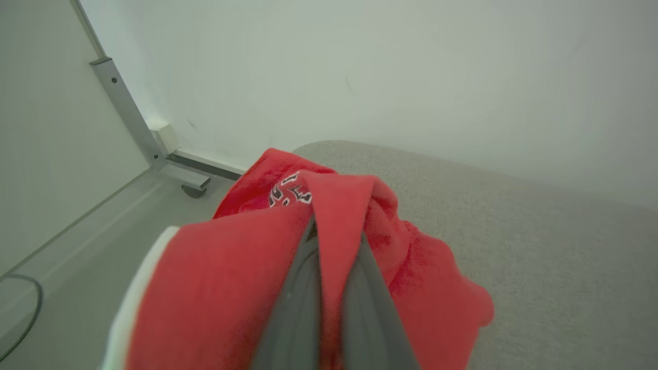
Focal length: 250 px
Q: Estimate the real-world distance between the spot at pixel column 371, row 52 and the metal frame leg at column 129, row 113. (in centimeters)
A: 63.6
Q: Judging by depth only, is the spot at pixel column 371, row 52 nearer to the viewer than the metal frame leg at column 129, row 113?
A: Yes
Q: What is the true 3D distance from the spot at pixel column 267, row 40 to the spot at pixel column 185, row 56? (in centimeters)
A: 23.5
Q: Which is closest to the camera between the spot at pixel column 360, row 55 and the spot at pixel column 185, row 56?
A: spot at pixel column 360, row 55
